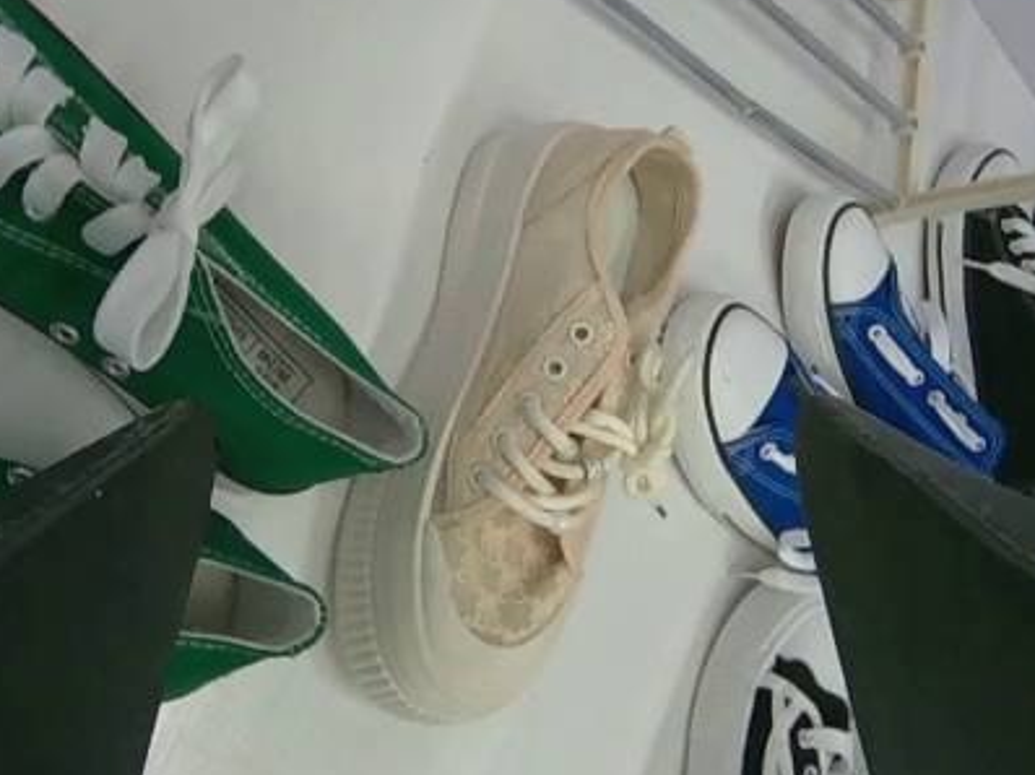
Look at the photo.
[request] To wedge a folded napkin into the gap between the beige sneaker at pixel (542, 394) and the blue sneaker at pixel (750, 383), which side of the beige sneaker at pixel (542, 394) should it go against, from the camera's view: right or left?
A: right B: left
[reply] A
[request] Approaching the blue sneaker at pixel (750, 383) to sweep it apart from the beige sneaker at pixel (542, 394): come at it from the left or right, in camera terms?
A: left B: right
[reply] A
